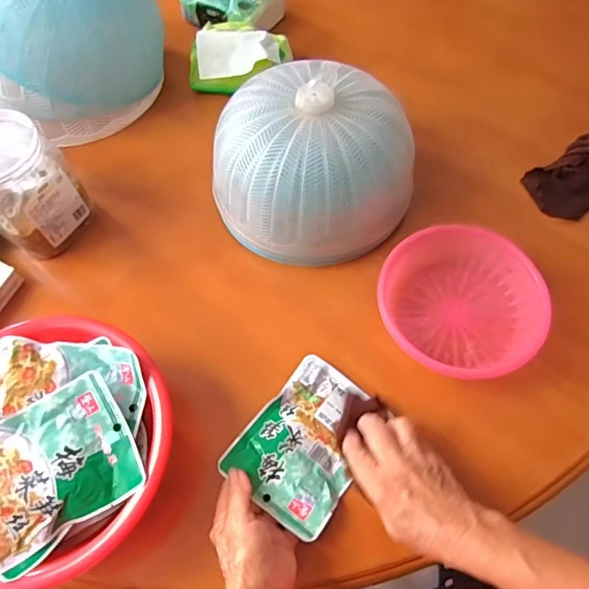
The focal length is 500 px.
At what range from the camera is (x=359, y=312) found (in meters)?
0.550

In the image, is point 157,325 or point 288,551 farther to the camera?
point 157,325

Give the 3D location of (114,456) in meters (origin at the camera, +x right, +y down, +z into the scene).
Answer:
(-0.156, 0.140, 0.428)

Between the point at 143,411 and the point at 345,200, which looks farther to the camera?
the point at 345,200

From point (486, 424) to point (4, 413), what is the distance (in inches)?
17.81

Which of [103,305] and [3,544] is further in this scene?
[103,305]

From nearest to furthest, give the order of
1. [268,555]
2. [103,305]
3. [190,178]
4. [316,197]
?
1. [268,555]
2. [316,197]
3. [103,305]
4. [190,178]

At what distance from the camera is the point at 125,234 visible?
61.9 centimetres

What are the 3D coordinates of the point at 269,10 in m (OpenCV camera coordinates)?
(-0.038, -0.429, 0.749)

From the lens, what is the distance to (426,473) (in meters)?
0.414

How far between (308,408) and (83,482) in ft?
0.698

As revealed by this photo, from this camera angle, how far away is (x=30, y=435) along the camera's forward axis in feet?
1.399

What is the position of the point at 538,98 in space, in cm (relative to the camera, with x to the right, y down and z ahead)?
(33.9, -27.3, 68.8)

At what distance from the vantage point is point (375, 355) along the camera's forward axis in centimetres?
53.4

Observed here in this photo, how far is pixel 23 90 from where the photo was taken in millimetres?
624

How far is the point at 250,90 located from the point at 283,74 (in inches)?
1.65

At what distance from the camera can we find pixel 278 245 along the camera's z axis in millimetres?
562

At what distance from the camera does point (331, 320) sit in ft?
1.812

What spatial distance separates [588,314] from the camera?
0.561m

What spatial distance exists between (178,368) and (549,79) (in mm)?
640

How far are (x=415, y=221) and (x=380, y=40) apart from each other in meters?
0.347

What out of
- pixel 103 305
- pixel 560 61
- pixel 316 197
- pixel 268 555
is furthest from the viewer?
pixel 560 61

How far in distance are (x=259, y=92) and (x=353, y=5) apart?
1.264ft
